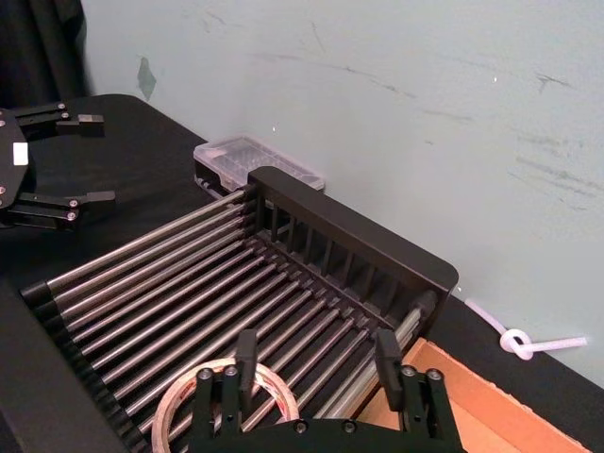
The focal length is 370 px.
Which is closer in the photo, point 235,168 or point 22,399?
point 22,399

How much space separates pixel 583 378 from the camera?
32.4 centimetres

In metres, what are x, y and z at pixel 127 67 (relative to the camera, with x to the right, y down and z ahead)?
(-0.346, -0.323, 0.722)

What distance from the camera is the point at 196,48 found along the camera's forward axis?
0.54 meters

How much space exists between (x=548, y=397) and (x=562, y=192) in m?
0.17

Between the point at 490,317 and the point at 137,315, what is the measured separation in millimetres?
325

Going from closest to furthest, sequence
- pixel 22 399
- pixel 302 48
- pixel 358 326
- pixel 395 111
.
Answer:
pixel 22 399
pixel 358 326
pixel 395 111
pixel 302 48

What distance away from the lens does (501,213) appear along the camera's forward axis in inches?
12.61

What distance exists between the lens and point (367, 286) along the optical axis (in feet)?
1.06

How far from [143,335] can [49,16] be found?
790mm

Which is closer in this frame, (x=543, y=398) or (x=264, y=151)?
(x=543, y=398)

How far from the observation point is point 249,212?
0.38 meters

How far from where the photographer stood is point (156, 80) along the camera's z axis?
66.4 centimetres

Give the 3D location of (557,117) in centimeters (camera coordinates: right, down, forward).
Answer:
(18.2, -8.2, 26.4)

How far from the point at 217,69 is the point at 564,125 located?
435 millimetres

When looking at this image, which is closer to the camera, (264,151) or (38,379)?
(38,379)

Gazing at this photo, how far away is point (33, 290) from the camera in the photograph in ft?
0.78

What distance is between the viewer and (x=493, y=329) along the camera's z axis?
1.170 ft

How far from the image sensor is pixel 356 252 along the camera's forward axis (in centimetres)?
31.3

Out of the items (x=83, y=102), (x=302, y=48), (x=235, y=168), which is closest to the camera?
(x=302, y=48)

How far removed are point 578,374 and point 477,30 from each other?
304 mm

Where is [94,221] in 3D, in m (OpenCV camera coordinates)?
(-0.237, -0.012, 0.418)

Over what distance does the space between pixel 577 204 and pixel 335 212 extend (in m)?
0.18
